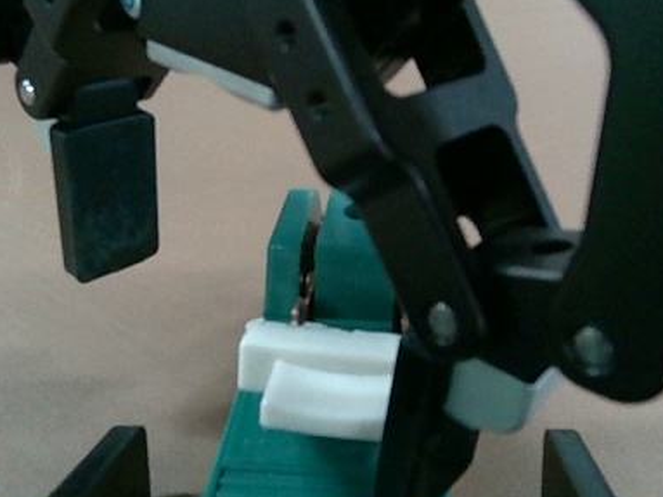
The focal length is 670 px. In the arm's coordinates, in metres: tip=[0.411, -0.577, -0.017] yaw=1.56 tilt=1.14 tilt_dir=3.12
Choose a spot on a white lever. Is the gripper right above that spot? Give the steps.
White lever: at (321, 374)
Where the gripper would land: (345, 469)
Gap right in the picture ≈ -0.001 m
Gap up in the picture ≈ -0.021 m (as if seen from straight overhead; perspective puts the point's pixel above the landing spot)
Picture right, in the arm's axes = (cos(yaw), sin(yaw)) = (cos(1.56), sin(1.56)) = (0.011, 1.000)
Picture up, in the arm's axes = (-sin(yaw), cos(yaw)) = (-1.000, 0.011)
Move = gap right × picture right + gap up × picture up = -0.001 × (0.011, 1.000) + (-0.021) × (-1.000, 0.011) = (0.021, -0.001) m
Goal = tip + move = (0.411, -0.577) + (0.021, -0.001) = (0.432, -0.578) m
Distance to move = √(0.021² + (-0.001)²) = 0.021 m
Lined up (within 0.02 m)? 0.021 ≥ 0.02, so no
